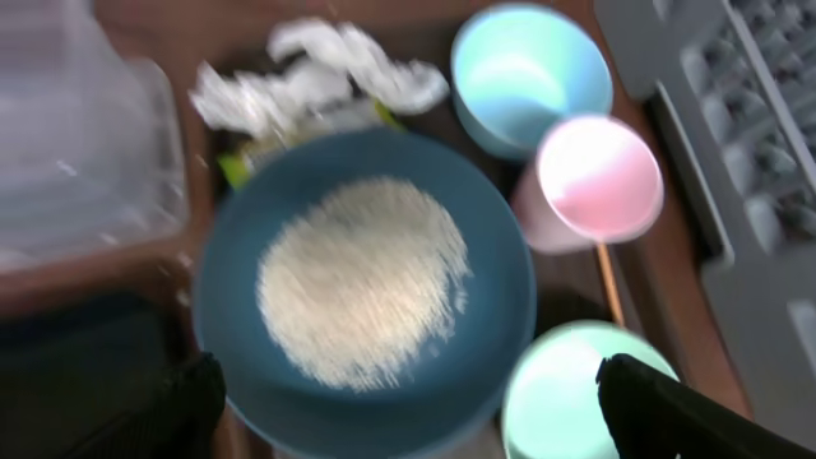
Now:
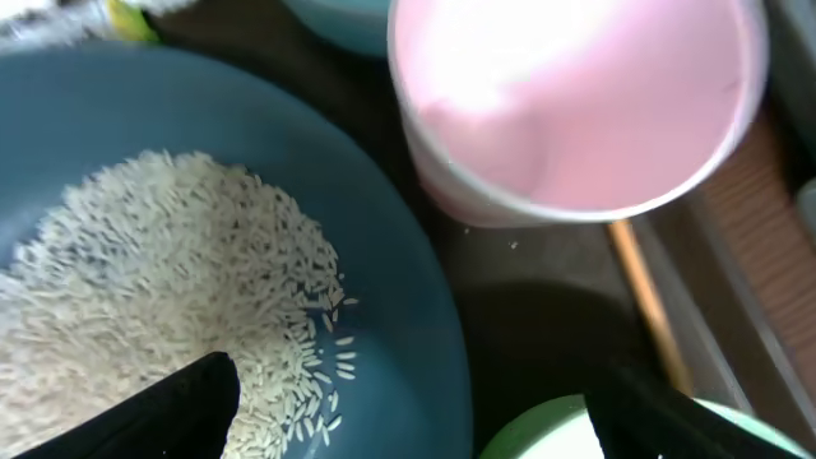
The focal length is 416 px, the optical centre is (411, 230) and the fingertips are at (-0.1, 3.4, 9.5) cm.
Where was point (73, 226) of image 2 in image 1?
[341, 206]
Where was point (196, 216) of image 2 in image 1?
[401, 214]
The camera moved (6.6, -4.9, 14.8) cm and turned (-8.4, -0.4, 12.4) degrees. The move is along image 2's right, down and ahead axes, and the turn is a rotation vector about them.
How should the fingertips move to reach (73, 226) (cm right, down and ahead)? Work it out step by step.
Match in image 1: (341, 206)
Lens distortion: small
With the camera's turn undone = (341, 206) rotated by (8.4, 0.4, -12.4) degrees = (333, 160)
Disparity in x = 333 - 73 = 260 px
Pixels from centre = 333 - 411 = -78 px
Depth = (focal length * move right - pixels from centre * move ahead) / disparity = (416 * 6.6 - (-78) * 14.8) / 260 = (2745.6 - (-1154.4)) / 260 = 3900 / 260 = 15.0 cm
Right of the camera ~ -12.4 cm
Down from the camera ~ -0.2 cm
From the fingertips = (right, down, depth) - fingertips = (-12.4, -0.2, 15.0) - (-0.1, 3.4, 9.5) = (-12.3, -3.6, 5.5) cm
Between the fingers? no
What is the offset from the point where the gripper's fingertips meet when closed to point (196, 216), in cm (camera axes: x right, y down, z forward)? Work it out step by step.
Match in image 1: (401, 214)
Lens distortion: small
With the camera's turn undone = (401, 214) rotated by (8.4, 0.4, -12.4) degrees = (394, 155)
Disparity in x = 394 - 196 = 198 px
Pixels from centre = 394 - 411 = -17 px
Depth = (focal length * move right - pixels from centre * move ahead) / disparity = (416 * 6.6 - (-17) * 14.8) / 198 = (2745.6 - (-251.6)) / 198 = 2997.2 / 198 = 15.1 cm
Right of the camera = (x - centre x) * depth / focal length = (196 - 411) * 15.1 / 416 = -7.8 cm
Down from the camera = (y - centre y) * depth / focal length = (216 - 230) * 15.1 / 416 = -0.5 cm
From the fingertips = (right, down, depth) - fingertips = (-7.8, -0.5, 15.1) - (-0.1, 3.4, 9.5) = (-7.7, -3.9, 5.6) cm
Between the fingers? no
